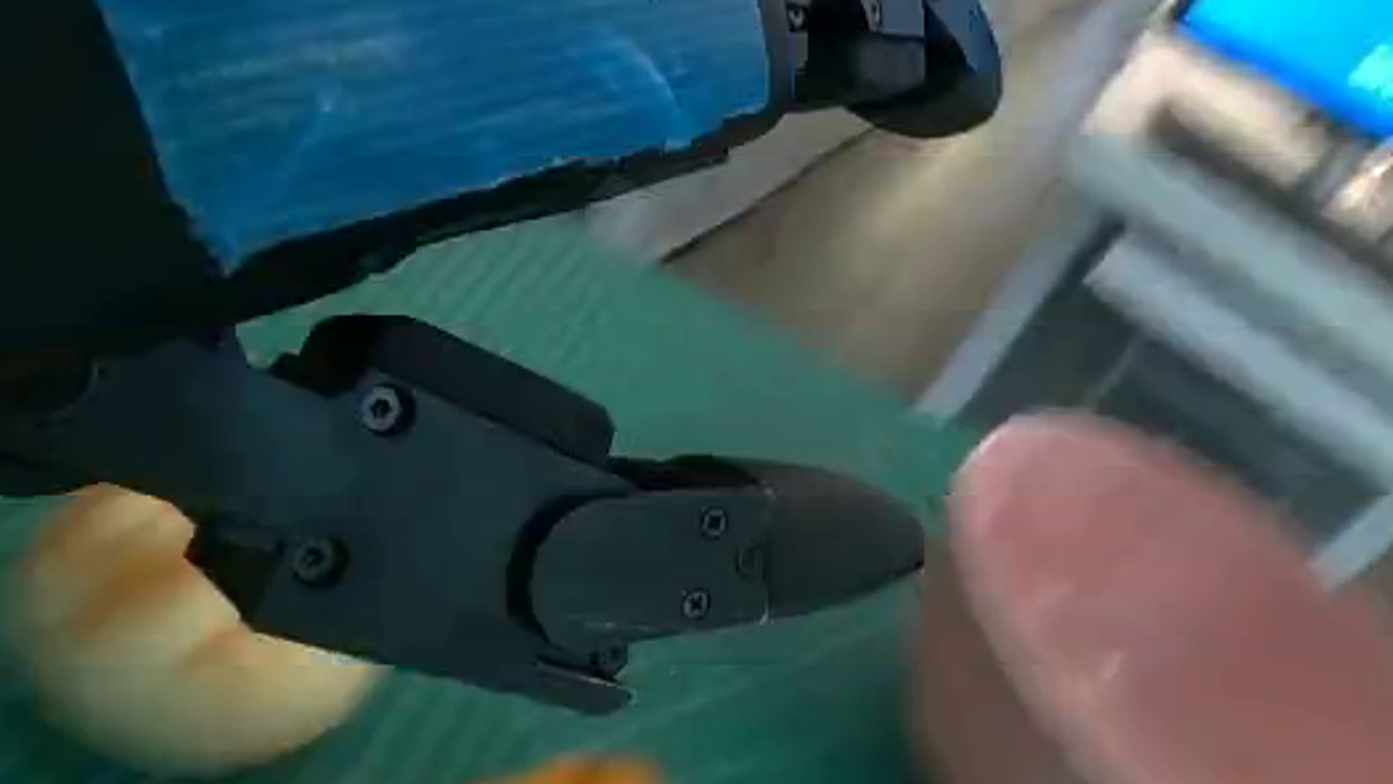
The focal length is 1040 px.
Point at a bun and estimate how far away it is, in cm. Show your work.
Pixel: (136, 637)
Opposite edges: (27, 549), (289, 751)
Apparent span = √((289 − 27)² + (751 − 549)²) = 331 px
Actual span ≈ 7.0 cm
Distance from the camera = focal length × actual span / apparent span = 1040 × 7.0 / 331 = 22.0 cm
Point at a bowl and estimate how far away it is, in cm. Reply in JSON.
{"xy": [1198, 729], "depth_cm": 37.5}
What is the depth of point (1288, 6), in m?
1.027
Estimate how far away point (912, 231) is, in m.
2.217
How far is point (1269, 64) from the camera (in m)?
1.067
